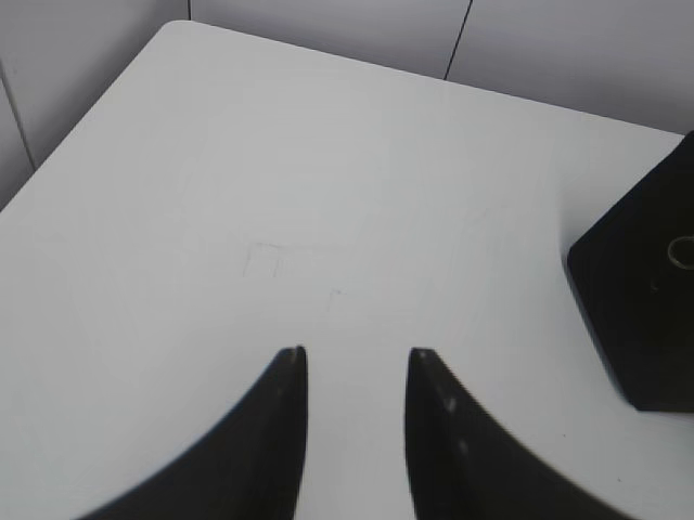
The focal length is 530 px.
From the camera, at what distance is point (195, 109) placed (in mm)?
523

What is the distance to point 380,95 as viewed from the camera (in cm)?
59.3

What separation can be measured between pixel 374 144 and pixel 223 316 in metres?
0.247

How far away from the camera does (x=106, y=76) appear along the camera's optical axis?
0.539 m

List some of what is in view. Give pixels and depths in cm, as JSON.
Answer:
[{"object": "bag", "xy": [639, 315], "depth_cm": 36.7}]

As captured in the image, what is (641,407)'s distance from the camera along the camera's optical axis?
1.192 ft

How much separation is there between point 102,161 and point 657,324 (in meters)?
0.439

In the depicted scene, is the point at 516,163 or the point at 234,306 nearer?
the point at 234,306

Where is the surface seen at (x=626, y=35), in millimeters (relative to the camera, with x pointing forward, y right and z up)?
(621, 319, 243)

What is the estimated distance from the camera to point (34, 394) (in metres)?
0.311

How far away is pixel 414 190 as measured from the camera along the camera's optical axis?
0.488 metres

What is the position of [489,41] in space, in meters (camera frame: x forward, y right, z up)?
(0.646, 0.168, 0.246)

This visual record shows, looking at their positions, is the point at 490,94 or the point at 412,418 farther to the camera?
the point at 490,94

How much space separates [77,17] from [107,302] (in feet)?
0.897

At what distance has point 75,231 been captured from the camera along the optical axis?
39.7 cm

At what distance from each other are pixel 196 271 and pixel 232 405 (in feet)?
0.357

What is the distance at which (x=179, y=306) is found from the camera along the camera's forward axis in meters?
0.365
